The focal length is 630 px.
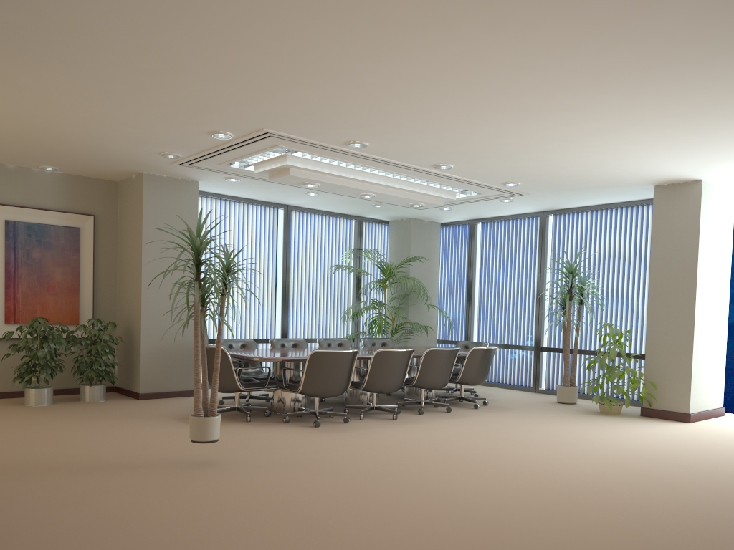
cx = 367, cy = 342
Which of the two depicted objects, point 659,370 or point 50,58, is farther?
point 659,370

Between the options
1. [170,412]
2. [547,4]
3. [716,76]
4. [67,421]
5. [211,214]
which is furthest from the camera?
[211,214]

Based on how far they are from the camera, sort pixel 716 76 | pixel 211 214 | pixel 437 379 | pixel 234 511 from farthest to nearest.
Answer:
pixel 211 214, pixel 437 379, pixel 716 76, pixel 234 511

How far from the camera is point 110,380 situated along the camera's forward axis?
27.1 feet

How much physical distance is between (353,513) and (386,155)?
4.47 m

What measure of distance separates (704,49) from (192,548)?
4.38 meters

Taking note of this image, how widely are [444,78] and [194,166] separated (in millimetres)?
4194

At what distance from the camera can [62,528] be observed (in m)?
3.57

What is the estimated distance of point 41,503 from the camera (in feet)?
13.1

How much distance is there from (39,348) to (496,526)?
6.33 metres

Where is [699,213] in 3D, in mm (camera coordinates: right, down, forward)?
(4139, -1598, 7857)

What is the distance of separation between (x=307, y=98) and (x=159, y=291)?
428 centimetres

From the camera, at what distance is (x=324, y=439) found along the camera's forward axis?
20.6 feet

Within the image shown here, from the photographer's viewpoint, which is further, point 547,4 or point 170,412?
point 170,412

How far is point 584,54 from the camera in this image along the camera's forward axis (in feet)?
13.9

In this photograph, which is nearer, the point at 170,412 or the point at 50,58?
the point at 50,58

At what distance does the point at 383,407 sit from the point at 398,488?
3099 mm

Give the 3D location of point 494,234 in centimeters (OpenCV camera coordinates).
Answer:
(232, -196, 1147)

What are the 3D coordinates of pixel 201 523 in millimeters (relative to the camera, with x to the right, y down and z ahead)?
(-972, 1070, 3719)

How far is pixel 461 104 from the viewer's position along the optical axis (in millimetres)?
5319

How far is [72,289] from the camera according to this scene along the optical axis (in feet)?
28.6

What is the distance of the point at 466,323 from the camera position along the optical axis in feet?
38.6

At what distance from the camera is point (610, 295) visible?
9.75m
